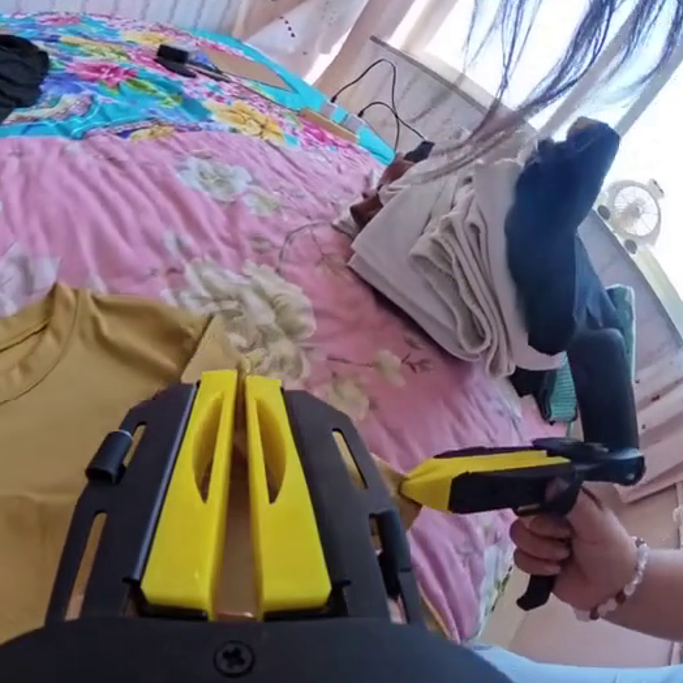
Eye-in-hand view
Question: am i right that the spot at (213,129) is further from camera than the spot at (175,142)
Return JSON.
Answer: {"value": true}

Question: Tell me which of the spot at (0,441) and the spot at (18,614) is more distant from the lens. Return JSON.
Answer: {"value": "spot at (0,441)"}

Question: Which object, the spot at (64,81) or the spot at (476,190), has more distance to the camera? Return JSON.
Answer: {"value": "spot at (64,81)"}

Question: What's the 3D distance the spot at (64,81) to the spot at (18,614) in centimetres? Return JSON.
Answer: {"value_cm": 94.4}

